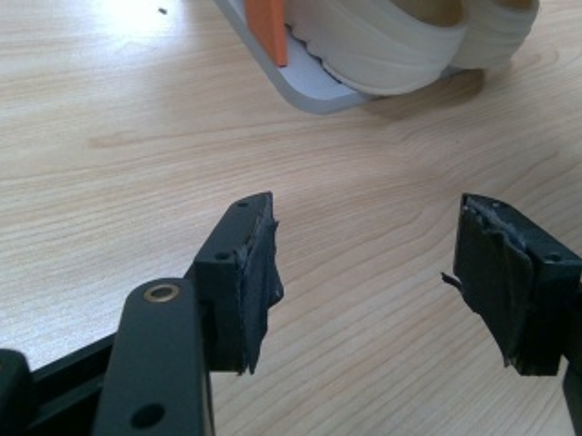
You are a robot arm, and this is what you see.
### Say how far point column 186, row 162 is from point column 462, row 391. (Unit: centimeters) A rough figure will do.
17

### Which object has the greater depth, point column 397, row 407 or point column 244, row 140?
point column 244, row 140

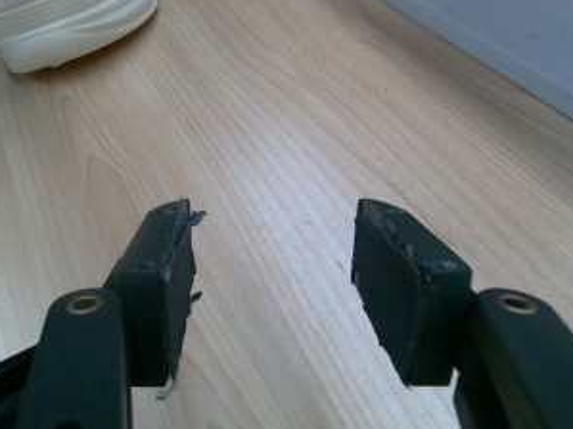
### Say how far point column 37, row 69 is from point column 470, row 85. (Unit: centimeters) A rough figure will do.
28

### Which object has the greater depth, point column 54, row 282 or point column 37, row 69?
point column 37, row 69

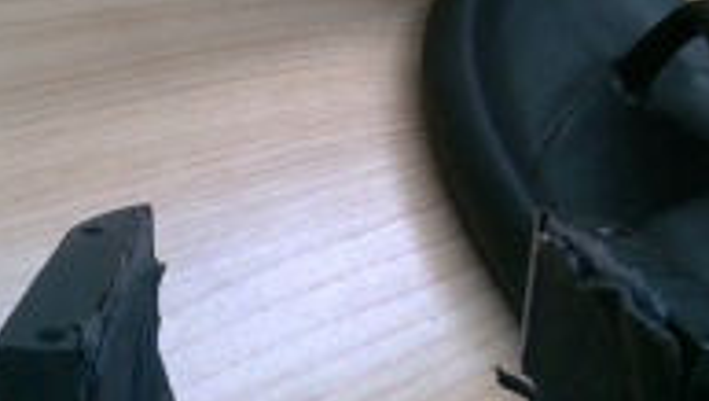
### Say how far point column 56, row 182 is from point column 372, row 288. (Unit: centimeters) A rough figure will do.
8

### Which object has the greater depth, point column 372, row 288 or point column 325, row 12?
point column 325, row 12

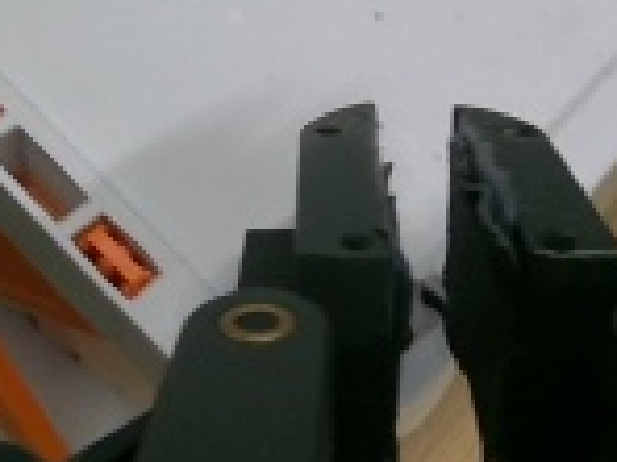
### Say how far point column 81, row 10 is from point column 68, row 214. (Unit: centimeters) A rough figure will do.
3

